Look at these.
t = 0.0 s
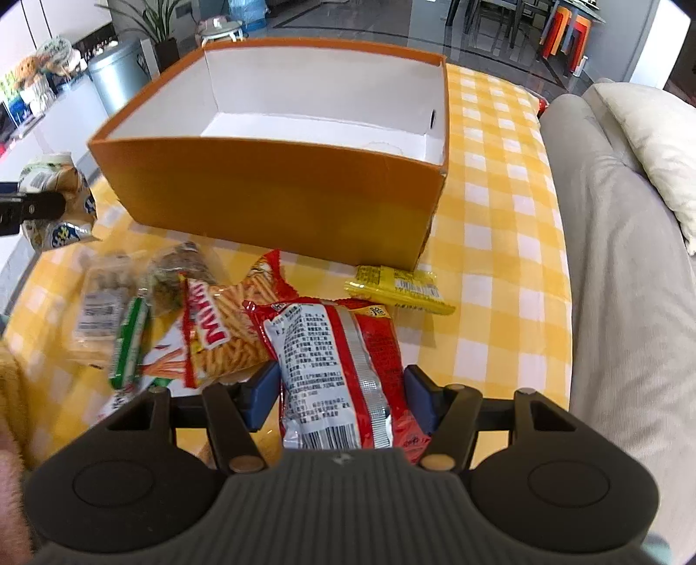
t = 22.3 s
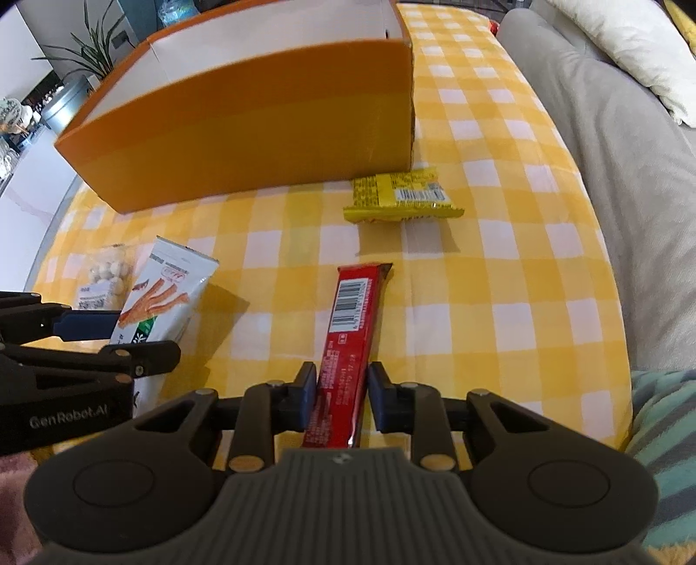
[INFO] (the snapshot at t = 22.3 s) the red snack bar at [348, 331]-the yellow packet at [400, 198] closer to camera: The red snack bar.
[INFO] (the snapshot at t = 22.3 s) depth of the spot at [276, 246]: 23 centimetres.
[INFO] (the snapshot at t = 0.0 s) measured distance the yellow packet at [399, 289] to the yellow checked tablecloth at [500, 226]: 15 centimetres.
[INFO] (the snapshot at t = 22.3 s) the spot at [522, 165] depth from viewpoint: 23 centimetres.
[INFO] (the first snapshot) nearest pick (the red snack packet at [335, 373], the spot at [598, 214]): The red snack packet at [335, 373].
